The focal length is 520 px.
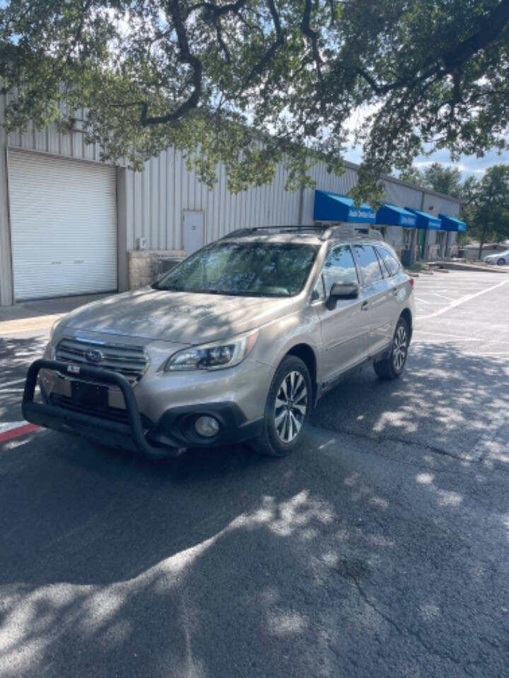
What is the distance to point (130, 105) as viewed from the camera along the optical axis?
1032 centimetres

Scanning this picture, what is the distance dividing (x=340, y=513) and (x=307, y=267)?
2.21m

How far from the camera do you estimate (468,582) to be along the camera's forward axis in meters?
2.80

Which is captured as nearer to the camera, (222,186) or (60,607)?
(60,607)

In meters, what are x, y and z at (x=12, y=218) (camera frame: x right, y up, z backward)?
(-5.16, 2.57, -11.14)

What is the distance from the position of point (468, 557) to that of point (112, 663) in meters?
2.01

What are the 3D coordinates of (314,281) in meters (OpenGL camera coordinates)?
(0.53, 0.51, -4.62)

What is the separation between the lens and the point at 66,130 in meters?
11.4

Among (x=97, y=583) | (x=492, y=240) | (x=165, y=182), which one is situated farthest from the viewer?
(x=492, y=240)

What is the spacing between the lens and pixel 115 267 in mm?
14023

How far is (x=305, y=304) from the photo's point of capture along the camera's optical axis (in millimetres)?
4395

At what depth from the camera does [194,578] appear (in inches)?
109

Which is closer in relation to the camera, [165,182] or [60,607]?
[60,607]

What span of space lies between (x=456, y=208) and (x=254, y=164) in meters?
40.6

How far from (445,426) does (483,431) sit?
348mm

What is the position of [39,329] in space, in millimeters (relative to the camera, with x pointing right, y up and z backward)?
(-3843, 171, -9359)

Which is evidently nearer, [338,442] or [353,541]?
[353,541]

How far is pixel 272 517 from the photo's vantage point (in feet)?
11.1

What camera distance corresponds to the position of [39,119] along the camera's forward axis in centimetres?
993

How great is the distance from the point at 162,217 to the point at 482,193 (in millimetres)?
52934

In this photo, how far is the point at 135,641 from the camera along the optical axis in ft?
7.61

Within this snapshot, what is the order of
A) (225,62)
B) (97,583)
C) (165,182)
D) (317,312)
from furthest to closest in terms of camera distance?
(165,182), (225,62), (317,312), (97,583)

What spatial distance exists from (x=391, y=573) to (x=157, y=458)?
1.59 metres
